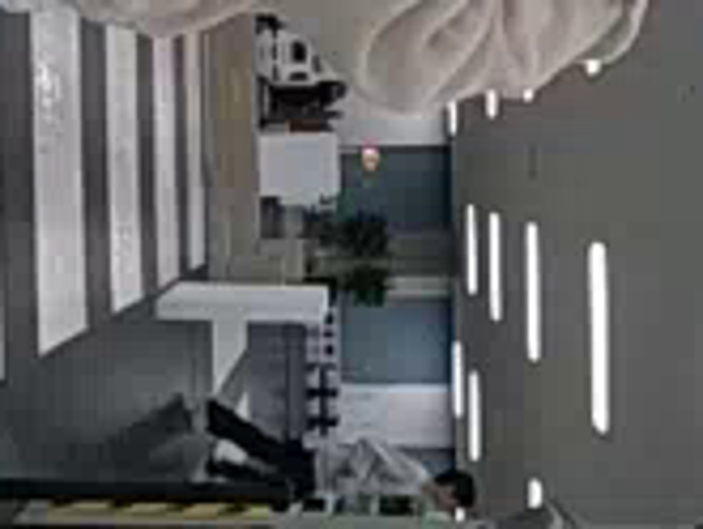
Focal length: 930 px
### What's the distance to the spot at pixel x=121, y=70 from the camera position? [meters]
4.129

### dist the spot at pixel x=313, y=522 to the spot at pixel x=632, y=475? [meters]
3.453

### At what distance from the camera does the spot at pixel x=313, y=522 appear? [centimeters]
295.7

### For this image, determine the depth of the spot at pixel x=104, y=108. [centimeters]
385.9

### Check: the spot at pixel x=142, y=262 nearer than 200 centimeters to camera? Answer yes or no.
No.

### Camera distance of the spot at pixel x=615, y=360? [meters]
6.169

